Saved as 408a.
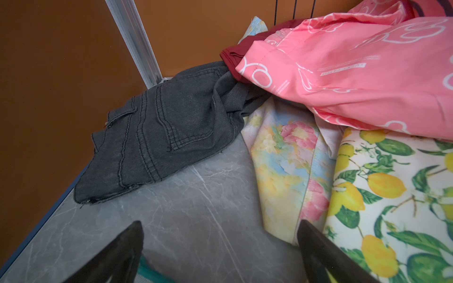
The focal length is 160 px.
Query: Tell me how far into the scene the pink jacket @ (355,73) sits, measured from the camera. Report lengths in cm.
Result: Close to 15.6 cm.
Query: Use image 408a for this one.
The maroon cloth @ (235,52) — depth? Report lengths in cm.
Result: Looks like 25.4 cm.
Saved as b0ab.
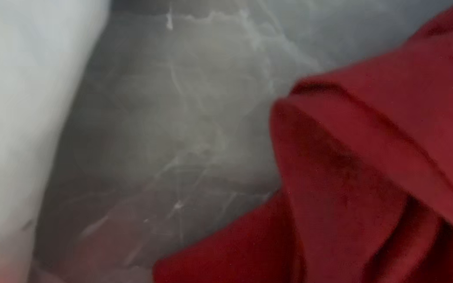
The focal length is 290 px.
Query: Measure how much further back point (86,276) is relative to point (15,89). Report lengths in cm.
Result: Just about 5.0 cm.
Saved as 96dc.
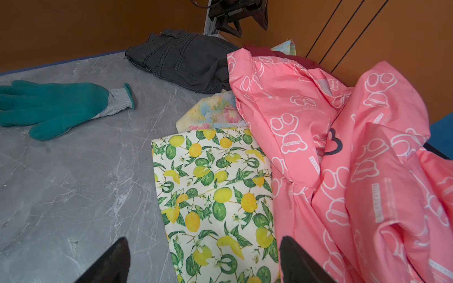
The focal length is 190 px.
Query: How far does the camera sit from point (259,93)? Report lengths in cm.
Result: 35.8 cm from the camera.
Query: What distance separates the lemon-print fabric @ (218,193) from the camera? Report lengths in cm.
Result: Somewhere near 25.2 cm.
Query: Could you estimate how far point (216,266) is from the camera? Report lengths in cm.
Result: Roughly 20.9 cm from the viewpoint.
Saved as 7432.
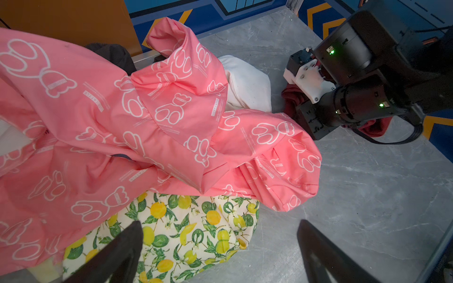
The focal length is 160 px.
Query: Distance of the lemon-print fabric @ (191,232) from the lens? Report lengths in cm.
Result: Somewhere near 24.1 cm.
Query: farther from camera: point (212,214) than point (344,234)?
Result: No.
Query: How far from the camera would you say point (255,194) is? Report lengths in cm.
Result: The camera is 29.1 cm from point (255,194).
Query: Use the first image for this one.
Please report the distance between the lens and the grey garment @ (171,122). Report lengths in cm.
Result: The grey garment @ (171,122) sits about 21.7 cm away.
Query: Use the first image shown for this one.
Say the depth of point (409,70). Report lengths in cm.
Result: Its depth is about 13.3 cm.
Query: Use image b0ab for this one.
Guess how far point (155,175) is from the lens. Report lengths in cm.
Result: 10.0 cm, roughly.
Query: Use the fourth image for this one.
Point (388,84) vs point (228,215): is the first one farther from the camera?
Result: No.
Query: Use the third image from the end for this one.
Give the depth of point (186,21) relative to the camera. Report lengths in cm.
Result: The camera is 9.8 cm from point (186,21).
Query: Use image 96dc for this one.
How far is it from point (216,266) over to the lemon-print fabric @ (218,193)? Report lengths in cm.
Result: ~7.7 cm
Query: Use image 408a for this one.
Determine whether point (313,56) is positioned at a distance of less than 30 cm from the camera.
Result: Yes.
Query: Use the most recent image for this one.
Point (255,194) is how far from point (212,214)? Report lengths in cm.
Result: approx 8.7 cm
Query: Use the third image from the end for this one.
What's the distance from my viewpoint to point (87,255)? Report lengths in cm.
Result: Somewhere near 10.1 cm.
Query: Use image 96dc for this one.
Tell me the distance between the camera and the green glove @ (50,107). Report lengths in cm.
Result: Looks like 28.3 cm.
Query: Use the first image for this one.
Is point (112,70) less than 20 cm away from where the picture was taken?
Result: No.
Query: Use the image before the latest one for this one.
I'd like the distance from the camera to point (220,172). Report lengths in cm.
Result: It's roughly 27.2 cm from the lens.
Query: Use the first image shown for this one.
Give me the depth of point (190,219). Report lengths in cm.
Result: The depth is 17.7 cm.
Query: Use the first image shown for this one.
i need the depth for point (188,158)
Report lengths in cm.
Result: 21.1 cm from the camera.
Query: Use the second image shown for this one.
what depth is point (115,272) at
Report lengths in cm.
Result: It's about 10.1 cm away.
